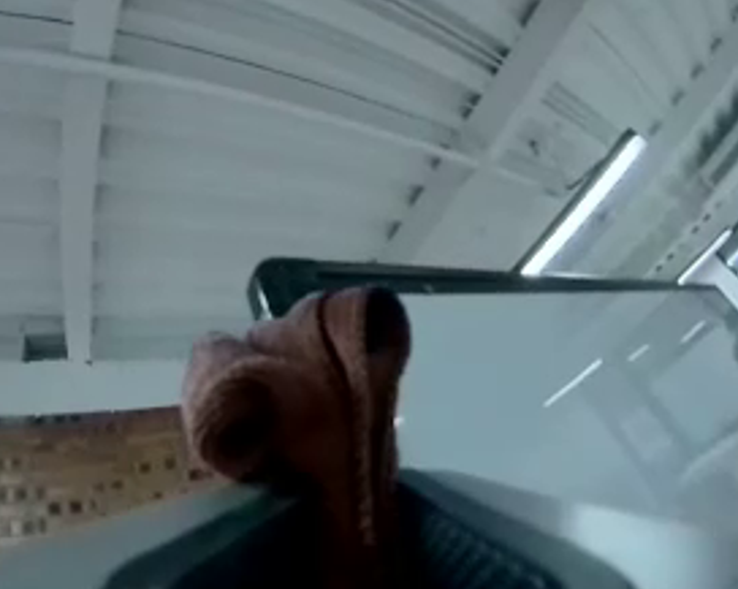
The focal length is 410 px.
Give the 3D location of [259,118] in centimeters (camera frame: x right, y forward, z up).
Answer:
(-37.3, 130.5, 60.5)

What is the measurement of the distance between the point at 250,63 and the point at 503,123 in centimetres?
99.6

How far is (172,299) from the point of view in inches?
68.83

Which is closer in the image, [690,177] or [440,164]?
[440,164]

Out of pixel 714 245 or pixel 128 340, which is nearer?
pixel 128 340

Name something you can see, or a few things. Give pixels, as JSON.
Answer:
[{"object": "cloth", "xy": [302, 400]}]

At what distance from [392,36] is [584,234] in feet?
7.68

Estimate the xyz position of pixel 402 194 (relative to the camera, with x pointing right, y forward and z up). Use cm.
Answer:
(16.1, 187.9, 46.8)

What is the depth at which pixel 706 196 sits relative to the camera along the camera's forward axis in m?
3.18

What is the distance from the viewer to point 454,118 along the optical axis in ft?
5.37

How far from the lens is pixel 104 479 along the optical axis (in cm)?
128.9

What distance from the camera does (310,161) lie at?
153.6 centimetres

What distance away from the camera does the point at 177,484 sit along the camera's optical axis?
1.42 meters

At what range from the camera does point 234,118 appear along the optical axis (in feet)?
4.15

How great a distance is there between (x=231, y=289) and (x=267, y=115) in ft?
2.83

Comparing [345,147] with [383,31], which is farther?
[345,147]

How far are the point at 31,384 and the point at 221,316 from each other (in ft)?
2.98

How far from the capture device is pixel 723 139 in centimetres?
305.7
